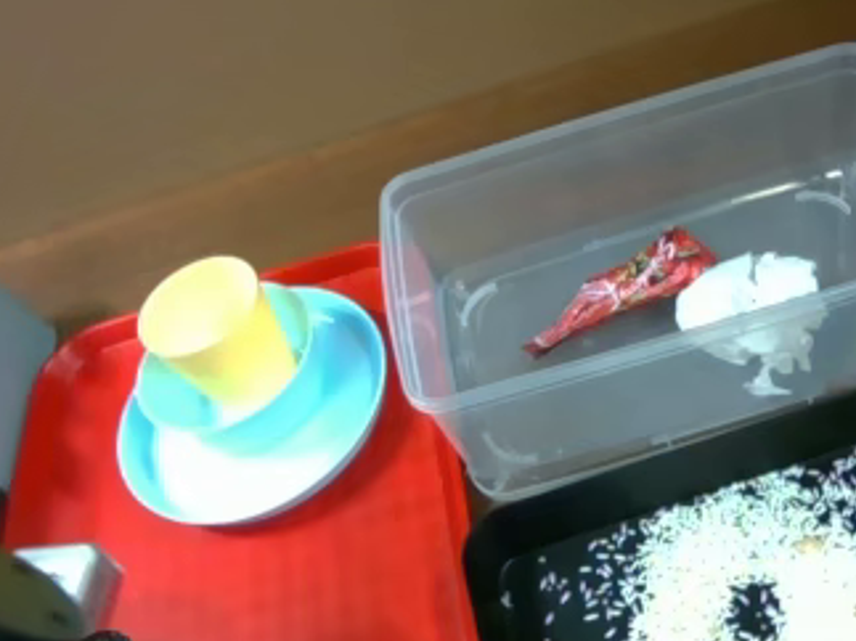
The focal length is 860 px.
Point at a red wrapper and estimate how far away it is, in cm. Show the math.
Pixel: (677, 258)
Edge pixels: (528, 351), (701, 244)
Size in pixels = √((701 - 528)² + (351 - 244)²) = 203 px
Real size ≈ 13.2 cm
Distance = focal length × real size / size in pixels = 860 × 13.2 / 203 = 55.9 cm
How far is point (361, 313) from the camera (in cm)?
58.1
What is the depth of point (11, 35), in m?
0.619
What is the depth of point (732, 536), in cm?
45.8
